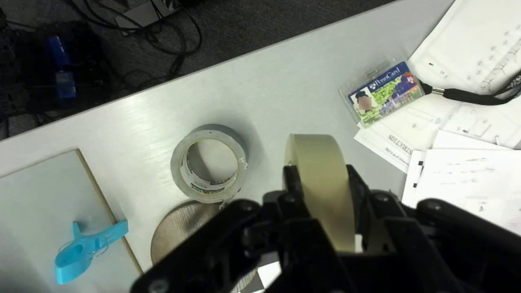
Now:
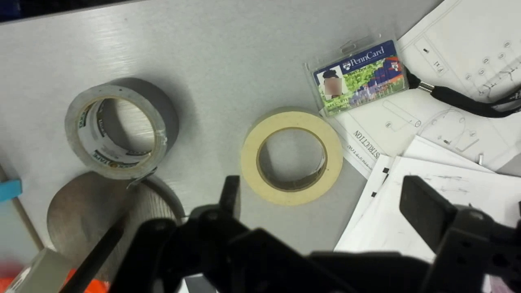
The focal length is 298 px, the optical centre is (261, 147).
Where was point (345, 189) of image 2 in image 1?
[389, 185]
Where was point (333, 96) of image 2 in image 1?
[366, 110]
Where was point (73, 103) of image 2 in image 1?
[176, 148]
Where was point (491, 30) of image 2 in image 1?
[478, 40]
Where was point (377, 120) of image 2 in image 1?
[404, 123]
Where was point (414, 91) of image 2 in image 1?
[429, 96]
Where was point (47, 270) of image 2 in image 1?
hidden
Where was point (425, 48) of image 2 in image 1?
[430, 62]
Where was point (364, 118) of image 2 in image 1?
[394, 123]
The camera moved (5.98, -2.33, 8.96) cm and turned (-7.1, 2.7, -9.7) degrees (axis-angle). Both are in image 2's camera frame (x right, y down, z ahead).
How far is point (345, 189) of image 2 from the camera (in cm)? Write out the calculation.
In image 1: (389, 185)
Lens distortion: small
With the camera's turn undone = (389, 185) rotated by (7.1, -2.7, 9.7) degrees = (366, 167)
Parallax in y = 167 − 189 = -22 px
Pixels from centre = 167 − 147 = 20 px
Depth = (focal length × move down − pixels from centre × move ahead) ÷ parallax = (298 × (-2.33) − 20 × 8.96) ÷ (-22) = (-694.34 − 179.2) ÷ (-22) = -873.54 ÷ (-22) = 39.7 cm
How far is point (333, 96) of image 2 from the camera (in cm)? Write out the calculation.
In image 1: (366, 110)
Lens distortion: small
With the camera's turn undone = (366, 110) rotated by (7.1, -2.7, 9.7) degrees = (360, 90)
Parallax in x = 360 − 333 = 27 px
Pixels from centre = 360 − 261 = 99 px
Depth = (focal length × move right − pixels from centre × move ahead) ÷ parallax = (298 × 5.98 − 99 × 8.96) ÷ 27 = (1782.04 − 887.04) ÷ 27 = 895 ÷ 27 = 33.1 cm
